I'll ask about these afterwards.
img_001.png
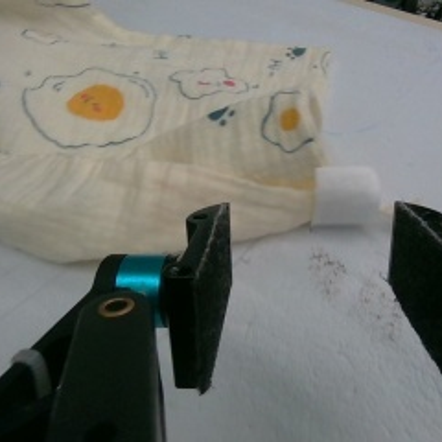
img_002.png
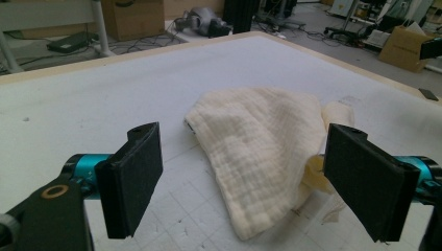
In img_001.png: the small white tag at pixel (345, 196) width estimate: 3.1 cm.
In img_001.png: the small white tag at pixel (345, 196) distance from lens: 18.7 cm.
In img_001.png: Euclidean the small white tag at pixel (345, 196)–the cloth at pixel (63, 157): 14.1 cm.
